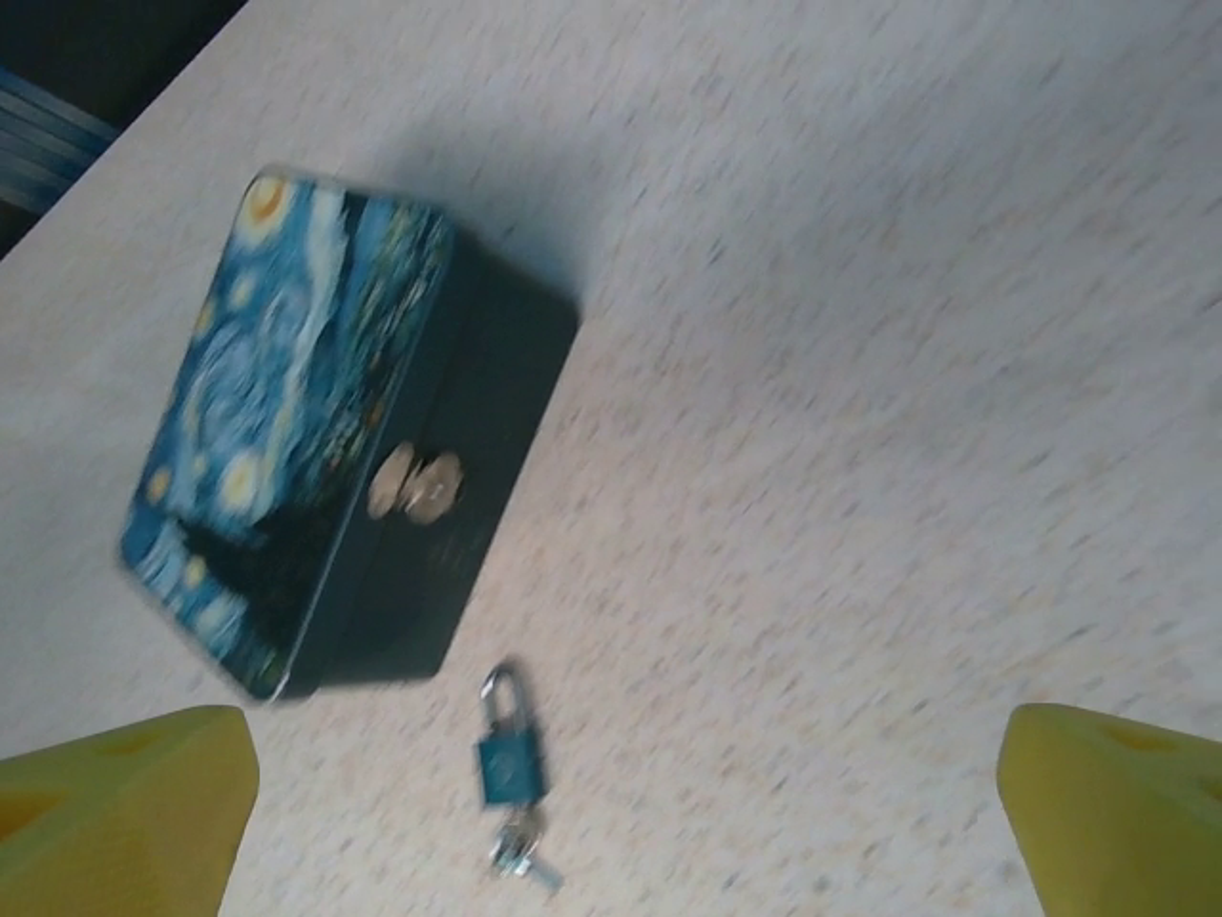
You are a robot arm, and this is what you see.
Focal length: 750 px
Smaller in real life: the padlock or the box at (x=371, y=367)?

The padlock

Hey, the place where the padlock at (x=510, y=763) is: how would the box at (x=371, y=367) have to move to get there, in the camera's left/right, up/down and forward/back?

Right by 4.1 centimeters / down by 13.9 centimeters / forward by 2.9 centimeters

